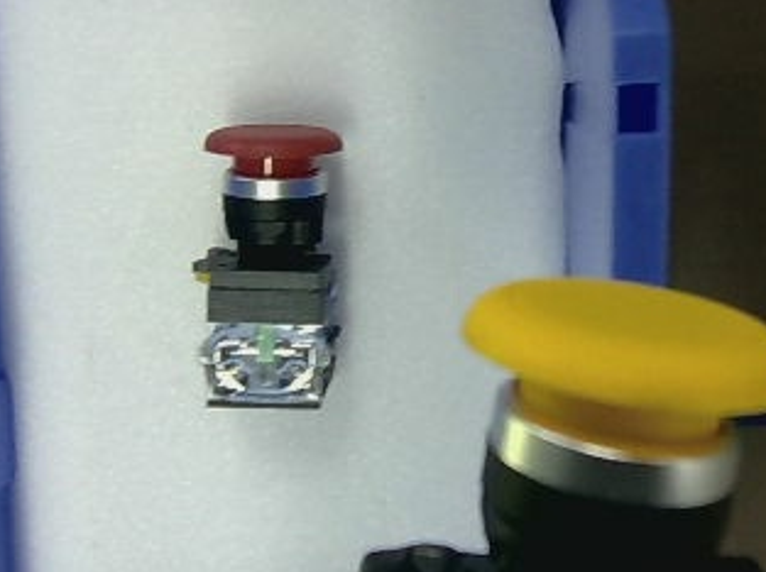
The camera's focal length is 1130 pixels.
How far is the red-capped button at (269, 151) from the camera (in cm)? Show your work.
Physical span ≈ 3.5 cm
Edges: (209, 151), (338, 151)
Span in the image = 338 - 209 = 129 px
Depth = focal length · physical span / span in the image = 1130 · 3.5 / 129 = 30.7 cm
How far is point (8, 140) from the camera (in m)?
0.340
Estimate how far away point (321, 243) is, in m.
0.345
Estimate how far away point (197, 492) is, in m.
0.352
